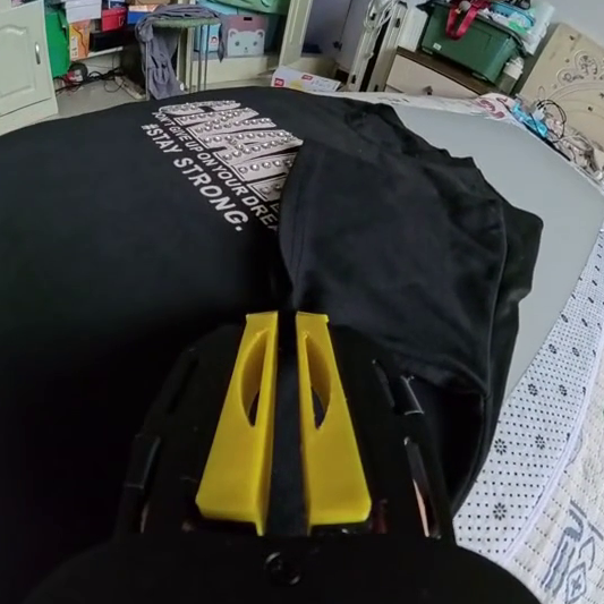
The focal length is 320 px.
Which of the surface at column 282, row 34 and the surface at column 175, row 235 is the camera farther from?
surface at column 282, row 34
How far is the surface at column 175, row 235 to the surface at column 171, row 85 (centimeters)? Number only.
183.0
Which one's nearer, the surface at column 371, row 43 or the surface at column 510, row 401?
surface at column 510, row 401
